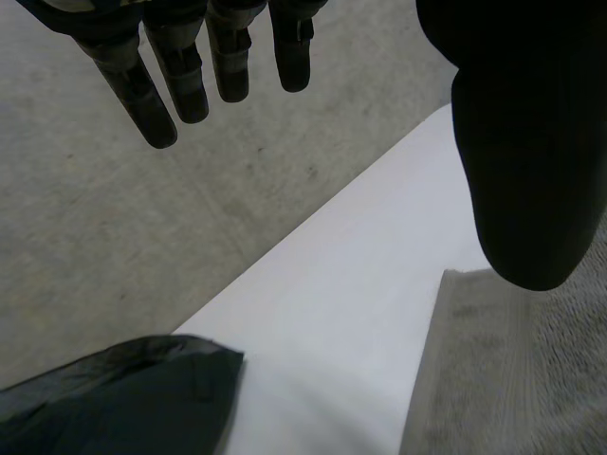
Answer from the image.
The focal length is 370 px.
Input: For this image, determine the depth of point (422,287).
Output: Approx. 17.5 inches
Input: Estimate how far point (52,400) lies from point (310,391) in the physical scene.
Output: Approx. 11.7 inches
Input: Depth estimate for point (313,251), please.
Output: Approx. 24.2 inches
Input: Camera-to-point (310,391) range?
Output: Approx. 14.4 inches
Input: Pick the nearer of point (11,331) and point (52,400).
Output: Point (52,400)
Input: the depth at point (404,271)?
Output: Approx. 19.0 inches
